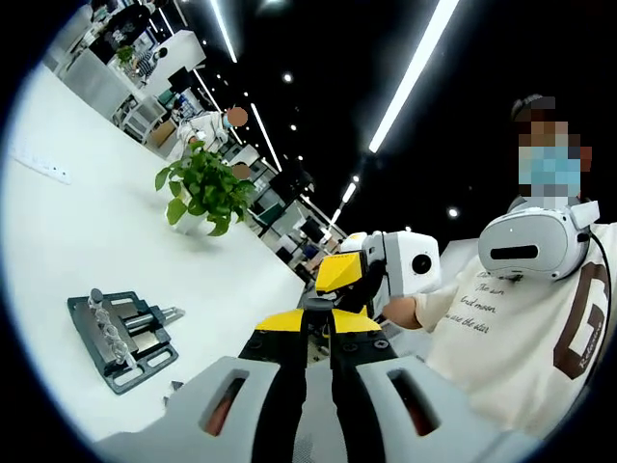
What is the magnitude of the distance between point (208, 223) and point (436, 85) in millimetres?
2660

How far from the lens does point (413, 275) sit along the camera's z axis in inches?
7.91

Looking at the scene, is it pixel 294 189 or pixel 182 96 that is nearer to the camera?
pixel 294 189

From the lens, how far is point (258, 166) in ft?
19.595

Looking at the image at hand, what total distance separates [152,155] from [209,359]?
1146 millimetres

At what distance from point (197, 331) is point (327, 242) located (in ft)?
18.725

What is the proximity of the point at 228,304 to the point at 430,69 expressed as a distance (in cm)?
273.5

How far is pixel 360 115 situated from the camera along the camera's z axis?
3.138 m

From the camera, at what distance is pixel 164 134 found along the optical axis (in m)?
3.497

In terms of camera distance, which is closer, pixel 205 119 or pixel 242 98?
pixel 205 119

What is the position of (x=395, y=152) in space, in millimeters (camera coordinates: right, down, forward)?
(1416, -1189, 3212)

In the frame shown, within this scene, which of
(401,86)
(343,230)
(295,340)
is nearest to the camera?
(295,340)

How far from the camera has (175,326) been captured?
10.59 inches

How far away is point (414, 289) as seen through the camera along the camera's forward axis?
0.200 metres

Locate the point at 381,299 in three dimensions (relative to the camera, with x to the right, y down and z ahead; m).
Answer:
(0.069, 0.081, 0.190)

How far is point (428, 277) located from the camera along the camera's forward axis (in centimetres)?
19.2

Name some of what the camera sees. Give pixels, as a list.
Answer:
- vise [126, 333]

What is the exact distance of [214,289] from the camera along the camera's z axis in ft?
1.648
